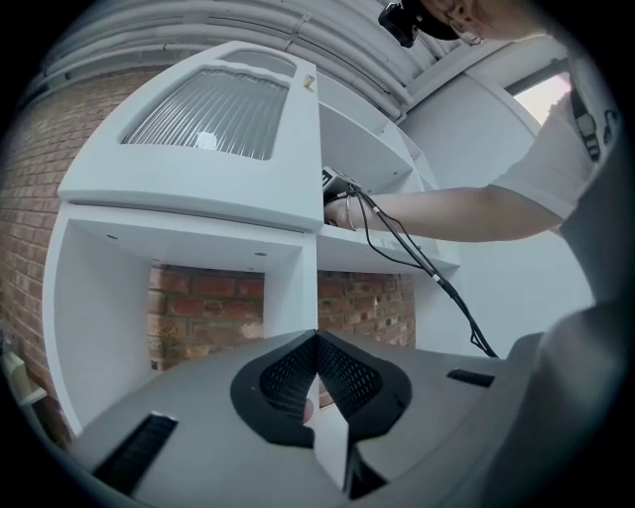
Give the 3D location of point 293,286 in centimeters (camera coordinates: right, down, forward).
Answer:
(-2.6, 3.5, 15.8)

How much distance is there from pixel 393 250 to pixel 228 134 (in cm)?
27.8

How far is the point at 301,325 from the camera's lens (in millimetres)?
131

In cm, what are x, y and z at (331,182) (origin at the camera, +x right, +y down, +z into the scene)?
(2.5, -13.0, 25.3)

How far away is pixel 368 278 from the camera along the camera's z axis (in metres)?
0.64

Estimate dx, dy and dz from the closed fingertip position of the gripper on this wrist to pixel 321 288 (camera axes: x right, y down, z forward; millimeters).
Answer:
(6, 64, 398)

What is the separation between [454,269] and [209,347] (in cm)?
91.1

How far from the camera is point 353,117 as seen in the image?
0.50 metres

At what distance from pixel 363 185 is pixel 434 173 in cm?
82.6

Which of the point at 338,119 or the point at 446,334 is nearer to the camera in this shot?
the point at 338,119

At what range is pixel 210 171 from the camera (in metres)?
0.10

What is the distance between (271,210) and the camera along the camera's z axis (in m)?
0.12

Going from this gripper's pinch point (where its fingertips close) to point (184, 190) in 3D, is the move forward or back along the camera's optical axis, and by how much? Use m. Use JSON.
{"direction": "back", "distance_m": 0.022}

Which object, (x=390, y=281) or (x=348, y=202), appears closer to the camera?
(x=348, y=202)

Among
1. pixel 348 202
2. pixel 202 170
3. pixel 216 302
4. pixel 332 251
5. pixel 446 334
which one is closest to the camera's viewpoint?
pixel 202 170

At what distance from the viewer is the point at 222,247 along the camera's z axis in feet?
0.47

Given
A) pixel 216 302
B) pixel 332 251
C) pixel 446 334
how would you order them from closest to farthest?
1. pixel 332 251
2. pixel 216 302
3. pixel 446 334

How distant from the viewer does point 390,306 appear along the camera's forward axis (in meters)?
0.68

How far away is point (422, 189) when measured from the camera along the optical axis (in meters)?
0.41

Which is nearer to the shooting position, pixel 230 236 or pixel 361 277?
pixel 230 236

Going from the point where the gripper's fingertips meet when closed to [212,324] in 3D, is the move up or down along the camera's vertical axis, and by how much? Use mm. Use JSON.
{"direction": "down", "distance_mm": 131}

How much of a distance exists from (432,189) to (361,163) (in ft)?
1.14

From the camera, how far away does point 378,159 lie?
40.0 cm

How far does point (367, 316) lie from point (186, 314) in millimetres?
630

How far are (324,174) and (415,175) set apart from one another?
1.226ft

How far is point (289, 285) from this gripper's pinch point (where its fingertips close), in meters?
0.07

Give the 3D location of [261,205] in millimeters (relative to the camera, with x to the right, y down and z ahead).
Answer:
(-47, -40, 118)
